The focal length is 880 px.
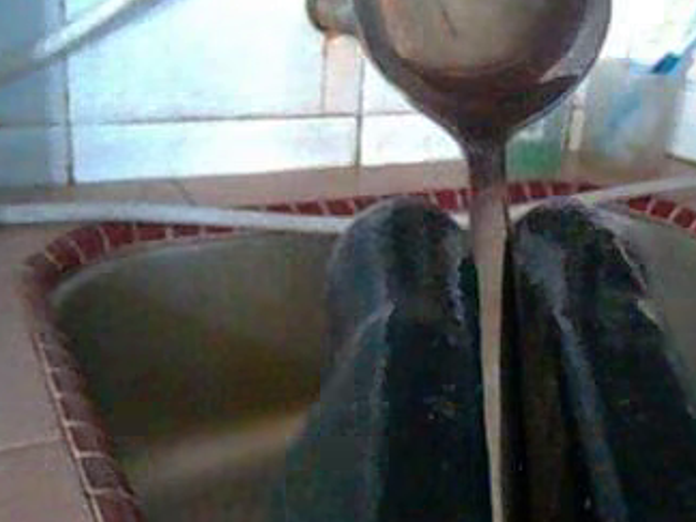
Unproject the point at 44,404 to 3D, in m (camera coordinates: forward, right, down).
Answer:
(0.305, -0.102, 0.049)

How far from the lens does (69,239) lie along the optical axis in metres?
0.45

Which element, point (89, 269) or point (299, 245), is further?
point (299, 245)

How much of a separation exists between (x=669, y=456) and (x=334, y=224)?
451mm

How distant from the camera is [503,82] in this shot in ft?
0.40

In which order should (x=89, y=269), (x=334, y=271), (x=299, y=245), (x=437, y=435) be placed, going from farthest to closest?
1. (x=299, y=245)
2. (x=89, y=269)
3. (x=334, y=271)
4. (x=437, y=435)

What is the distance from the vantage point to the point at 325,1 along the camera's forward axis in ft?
1.77

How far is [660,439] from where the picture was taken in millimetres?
60

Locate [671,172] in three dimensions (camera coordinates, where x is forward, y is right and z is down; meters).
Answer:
(0.640, 0.248, -0.067)

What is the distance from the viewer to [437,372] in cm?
6.7

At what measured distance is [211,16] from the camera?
1.728 ft

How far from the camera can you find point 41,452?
0.28 m

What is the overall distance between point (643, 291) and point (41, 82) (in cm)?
47.2

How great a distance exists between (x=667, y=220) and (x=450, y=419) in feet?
1.84

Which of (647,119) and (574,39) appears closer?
(574,39)

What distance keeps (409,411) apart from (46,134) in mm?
483

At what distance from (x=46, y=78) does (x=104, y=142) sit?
4.9cm

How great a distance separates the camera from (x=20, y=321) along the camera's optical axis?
0.36 metres

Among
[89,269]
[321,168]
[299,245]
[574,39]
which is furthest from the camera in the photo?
[321,168]

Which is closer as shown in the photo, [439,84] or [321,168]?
[439,84]

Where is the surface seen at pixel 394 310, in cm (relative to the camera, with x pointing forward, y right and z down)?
(7.6, 0.4, 0.4)

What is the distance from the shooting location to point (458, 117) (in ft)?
0.41

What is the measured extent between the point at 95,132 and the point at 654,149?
1.336 ft
